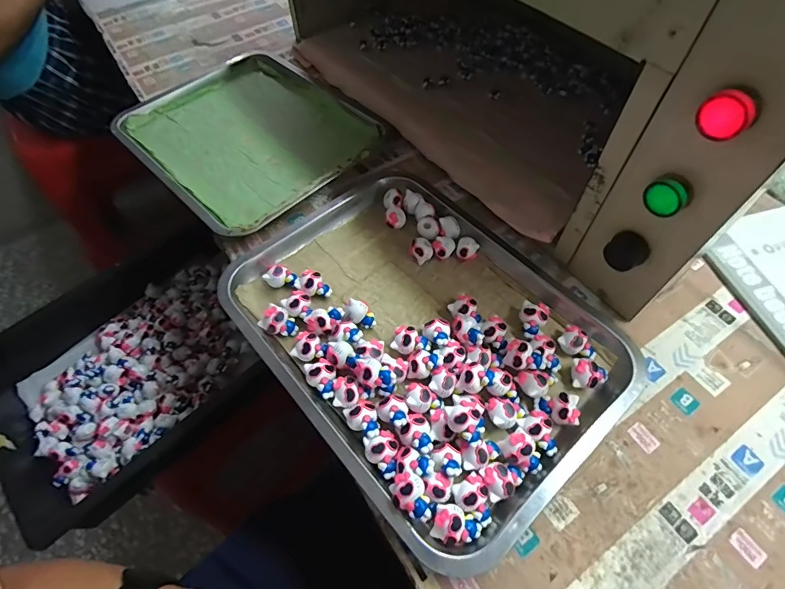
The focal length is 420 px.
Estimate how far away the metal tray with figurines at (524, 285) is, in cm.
40.0
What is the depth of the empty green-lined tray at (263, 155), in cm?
58.1
